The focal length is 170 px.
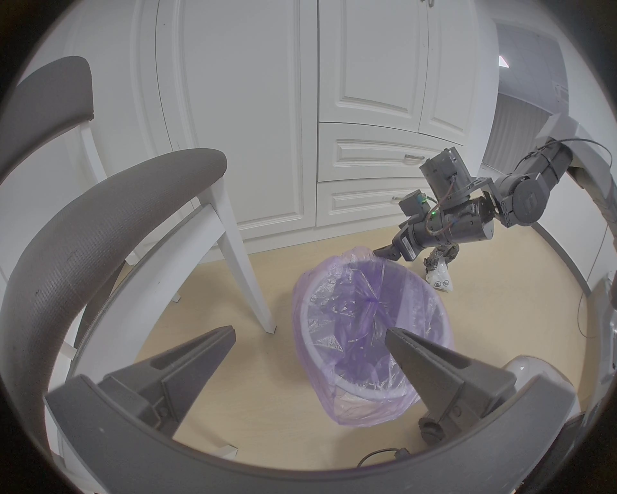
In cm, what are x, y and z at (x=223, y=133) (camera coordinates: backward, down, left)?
(-34.7, -29.3, 21.6)

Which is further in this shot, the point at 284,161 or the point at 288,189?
the point at 288,189

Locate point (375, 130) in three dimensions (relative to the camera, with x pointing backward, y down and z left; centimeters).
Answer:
(-43.6, -36.8, -21.2)

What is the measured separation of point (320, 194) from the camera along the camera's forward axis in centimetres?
55.4

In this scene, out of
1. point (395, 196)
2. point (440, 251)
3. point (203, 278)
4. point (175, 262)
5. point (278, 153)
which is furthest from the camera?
point (395, 196)

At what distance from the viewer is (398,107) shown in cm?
39.8

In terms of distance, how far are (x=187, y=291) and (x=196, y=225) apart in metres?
0.525

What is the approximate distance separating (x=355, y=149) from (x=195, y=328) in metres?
0.746

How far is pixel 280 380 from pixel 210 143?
0.624 metres

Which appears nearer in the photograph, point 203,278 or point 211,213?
point 211,213

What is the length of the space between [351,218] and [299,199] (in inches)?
9.61

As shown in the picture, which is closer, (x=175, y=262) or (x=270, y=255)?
(x=175, y=262)

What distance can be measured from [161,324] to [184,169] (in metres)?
0.593

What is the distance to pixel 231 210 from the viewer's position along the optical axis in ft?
0.626

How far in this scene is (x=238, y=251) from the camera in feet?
0.732

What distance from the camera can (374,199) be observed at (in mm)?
632

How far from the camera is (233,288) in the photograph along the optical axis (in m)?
0.532

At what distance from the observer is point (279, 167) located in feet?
1.489

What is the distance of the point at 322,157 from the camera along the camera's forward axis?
0.465 metres

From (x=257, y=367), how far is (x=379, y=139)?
760 mm

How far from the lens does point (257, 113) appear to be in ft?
1.112

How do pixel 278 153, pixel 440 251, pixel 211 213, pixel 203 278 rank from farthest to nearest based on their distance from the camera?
pixel 203 278, pixel 440 251, pixel 278 153, pixel 211 213

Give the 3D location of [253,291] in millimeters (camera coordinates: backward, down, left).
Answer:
(-282, 77, 97)
